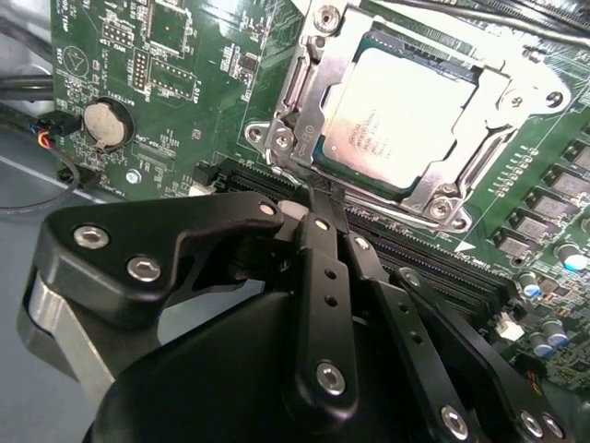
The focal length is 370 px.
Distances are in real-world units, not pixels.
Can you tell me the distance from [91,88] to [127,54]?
0.03m

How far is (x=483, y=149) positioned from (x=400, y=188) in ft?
0.11

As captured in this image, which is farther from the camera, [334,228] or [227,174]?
[227,174]

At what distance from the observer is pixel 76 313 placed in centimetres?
6.6

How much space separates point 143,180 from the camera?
181 mm

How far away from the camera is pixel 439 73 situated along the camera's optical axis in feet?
0.40

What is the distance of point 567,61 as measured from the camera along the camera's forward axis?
0.12 meters

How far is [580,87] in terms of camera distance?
12.0 centimetres

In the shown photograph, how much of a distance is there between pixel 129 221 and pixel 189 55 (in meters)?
0.09

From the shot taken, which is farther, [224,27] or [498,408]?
[224,27]

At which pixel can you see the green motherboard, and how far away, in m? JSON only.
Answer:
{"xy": [185, 84], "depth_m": 0.151}

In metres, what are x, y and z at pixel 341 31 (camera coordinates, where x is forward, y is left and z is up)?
(0.122, -0.016, 0.063)

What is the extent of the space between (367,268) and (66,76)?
154 millimetres

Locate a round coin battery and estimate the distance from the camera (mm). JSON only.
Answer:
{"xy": [107, 124], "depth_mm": 162}

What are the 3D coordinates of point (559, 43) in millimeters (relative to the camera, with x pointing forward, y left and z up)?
(114, -84, 56)

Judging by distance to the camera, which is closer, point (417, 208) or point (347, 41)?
point (347, 41)

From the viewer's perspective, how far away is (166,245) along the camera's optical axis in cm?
7.7

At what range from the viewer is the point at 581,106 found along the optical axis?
4.82 inches

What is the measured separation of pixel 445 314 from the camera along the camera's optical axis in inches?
4.19
